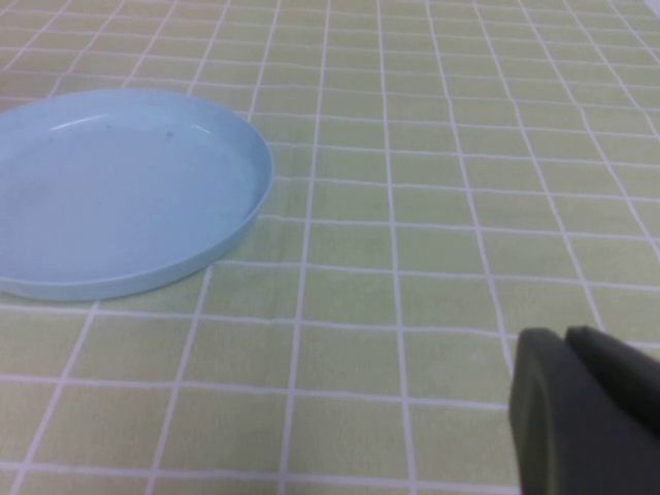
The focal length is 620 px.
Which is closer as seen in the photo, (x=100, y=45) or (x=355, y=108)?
(x=355, y=108)

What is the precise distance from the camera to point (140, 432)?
260mm

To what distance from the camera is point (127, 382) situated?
279 millimetres

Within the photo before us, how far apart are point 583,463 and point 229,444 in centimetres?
20.3

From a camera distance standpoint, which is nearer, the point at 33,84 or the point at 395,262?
the point at 395,262

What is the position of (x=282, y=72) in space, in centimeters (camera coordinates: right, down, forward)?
(-3.8, -15.5, 51.8)

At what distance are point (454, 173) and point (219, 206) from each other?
0.156 metres

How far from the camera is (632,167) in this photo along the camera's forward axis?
427mm

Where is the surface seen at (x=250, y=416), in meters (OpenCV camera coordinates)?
(-0.033, 0.066, 0.268)

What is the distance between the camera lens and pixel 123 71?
1.669 feet

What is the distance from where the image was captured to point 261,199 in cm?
35.3

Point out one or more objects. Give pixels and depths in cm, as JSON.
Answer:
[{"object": "light blue plate", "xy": [112, 187], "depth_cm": 38.3}]

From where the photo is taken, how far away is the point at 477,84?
1.686ft

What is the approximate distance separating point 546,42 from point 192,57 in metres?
0.320

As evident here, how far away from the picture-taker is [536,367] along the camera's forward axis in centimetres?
10.0

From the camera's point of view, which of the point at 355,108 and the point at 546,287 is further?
the point at 355,108

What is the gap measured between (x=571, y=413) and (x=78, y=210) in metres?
0.334

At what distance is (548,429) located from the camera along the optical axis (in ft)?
0.268
